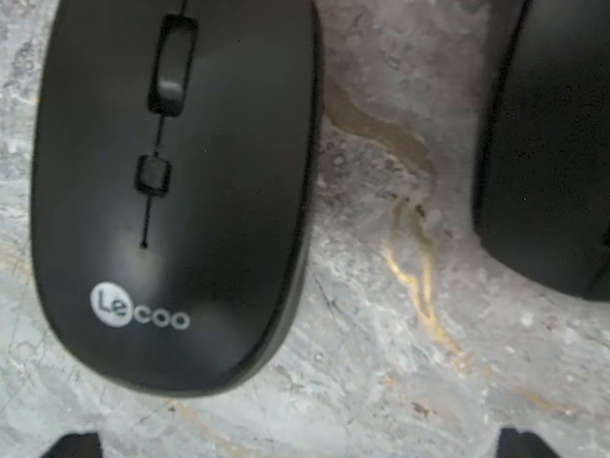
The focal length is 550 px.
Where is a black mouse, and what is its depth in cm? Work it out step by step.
Location: (173, 165)
Edge pixels: (33, 144), (310, 176)
Span in the image = √((310 - 33)² + (176 - 144)²) = 279 px
True span ≈ 5.5 cm
Distance from the camera = focal length × true span / span in the image = 550 × 5.5 / 279 = 10.8 cm
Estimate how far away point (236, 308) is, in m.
0.108
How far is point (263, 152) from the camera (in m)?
0.103
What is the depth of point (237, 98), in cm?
10.2
